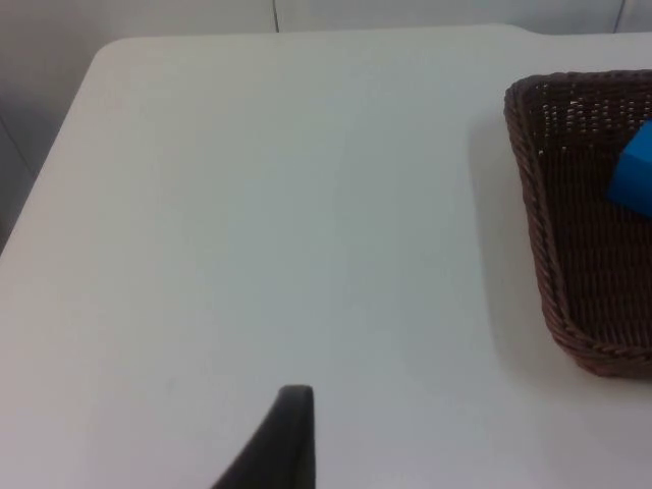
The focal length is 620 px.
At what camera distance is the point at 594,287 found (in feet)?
1.552

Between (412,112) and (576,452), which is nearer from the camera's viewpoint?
(576,452)

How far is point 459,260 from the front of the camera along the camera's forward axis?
51.1cm

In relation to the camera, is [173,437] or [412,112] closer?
[173,437]

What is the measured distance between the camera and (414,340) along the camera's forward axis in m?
0.463

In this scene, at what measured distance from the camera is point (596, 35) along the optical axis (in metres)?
0.718

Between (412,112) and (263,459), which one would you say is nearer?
(263,459)

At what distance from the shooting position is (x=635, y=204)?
0.508 m

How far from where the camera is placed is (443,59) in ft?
2.298

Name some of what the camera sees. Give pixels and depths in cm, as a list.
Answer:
- large block (634,173): 49.2 cm
- basket (571,246): 50.2 cm

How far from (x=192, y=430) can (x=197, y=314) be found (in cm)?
9.6

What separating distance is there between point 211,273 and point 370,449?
19.7 cm

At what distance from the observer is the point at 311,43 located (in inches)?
28.98

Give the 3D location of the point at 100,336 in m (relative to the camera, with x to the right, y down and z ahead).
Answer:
(-0.175, 0.062, 0.478)

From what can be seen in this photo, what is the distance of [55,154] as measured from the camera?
0.624m

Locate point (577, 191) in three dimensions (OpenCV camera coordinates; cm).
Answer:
(21.2, -5.6, 54.1)

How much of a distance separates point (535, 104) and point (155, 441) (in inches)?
16.56

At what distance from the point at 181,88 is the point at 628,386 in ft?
1.721
